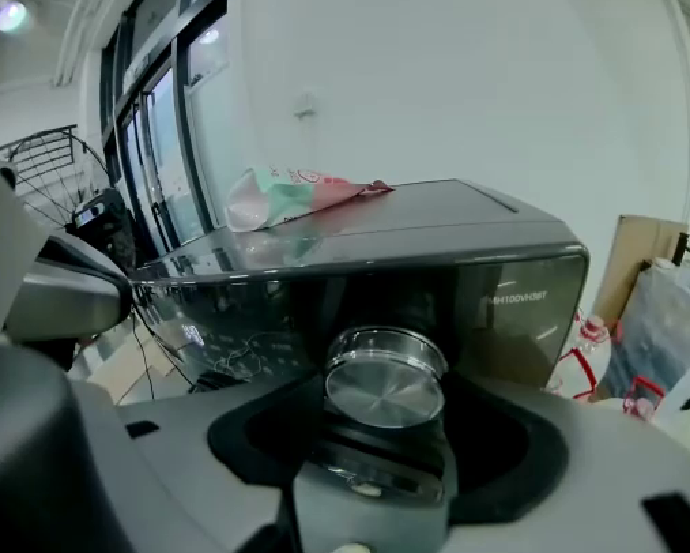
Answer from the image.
**Question:** I'd like the distance from the camera to the spot at pixel (528, 149). No need to be exact. Say it as you would aloud.
**Answer:** forty-seven centimetres

**Question:** what depth is the spot at pixel (462, 131) at
No need to be exact. Say it as you would aloud.
**Answer:** fifty-five centimetres

**Question:** Compute the depth of the spot at pixel (268, 368) in camera coordinates. No need to be exact. Say it as you would aloud.
**Answer:** fourteen centimetres

**Question:** In this picture, how far from the camera is the spot at pixel (494, 154)? No need to be exact. Say it as you would aloud.
**Answer:** fifty-four centimetres

**Question:** Measure the straight-line distance from the spot at pixel (462, 131) to the spot at pixel (383, 154). No need to be exact. Say it as you would aloud.
**Answer:** thirty centimetres

